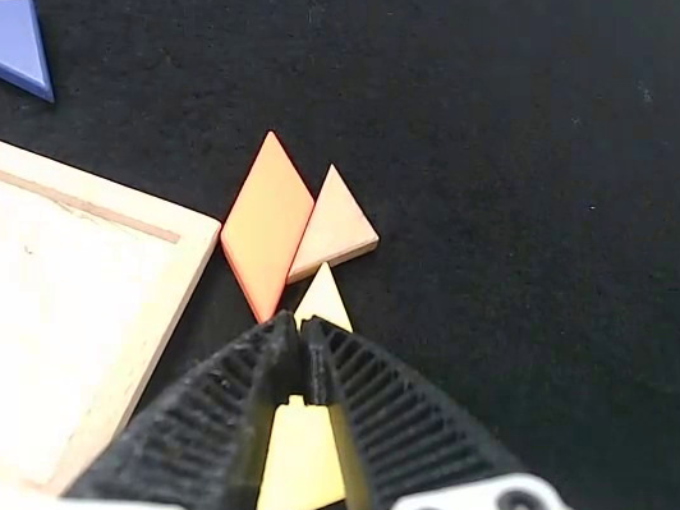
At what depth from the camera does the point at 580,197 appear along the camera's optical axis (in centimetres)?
22.6

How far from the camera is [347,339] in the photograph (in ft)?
0.397

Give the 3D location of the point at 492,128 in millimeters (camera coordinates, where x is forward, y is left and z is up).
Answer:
(232, -61, 51)

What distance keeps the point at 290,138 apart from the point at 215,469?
0.476ft

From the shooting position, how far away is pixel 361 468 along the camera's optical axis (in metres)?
0.088

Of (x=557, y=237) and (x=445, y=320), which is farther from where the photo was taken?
(x=557, y=237)

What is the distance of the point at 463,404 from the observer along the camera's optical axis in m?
0.181

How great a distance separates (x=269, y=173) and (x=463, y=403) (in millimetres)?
97

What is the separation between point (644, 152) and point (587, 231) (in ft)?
0.179

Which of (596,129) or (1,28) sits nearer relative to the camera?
(1,28)

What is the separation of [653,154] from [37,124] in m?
0.239

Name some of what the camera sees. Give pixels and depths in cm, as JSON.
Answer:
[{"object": "orange parallelogram", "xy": [267, 235], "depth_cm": 18.6}, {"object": "yellow triangle", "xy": [298, 464], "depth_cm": 16.0}]

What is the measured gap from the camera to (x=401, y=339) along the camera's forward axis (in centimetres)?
18.5

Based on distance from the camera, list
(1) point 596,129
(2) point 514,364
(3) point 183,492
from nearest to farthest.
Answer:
(3) point 183,492
(2) point 514,364
(1) point 596,129

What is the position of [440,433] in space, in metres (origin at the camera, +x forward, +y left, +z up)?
(0.093, -0.016, -0.028)

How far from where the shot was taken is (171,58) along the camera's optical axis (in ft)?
0.712

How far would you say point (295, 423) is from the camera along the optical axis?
165 millimetres

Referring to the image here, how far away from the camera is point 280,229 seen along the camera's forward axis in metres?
0.187
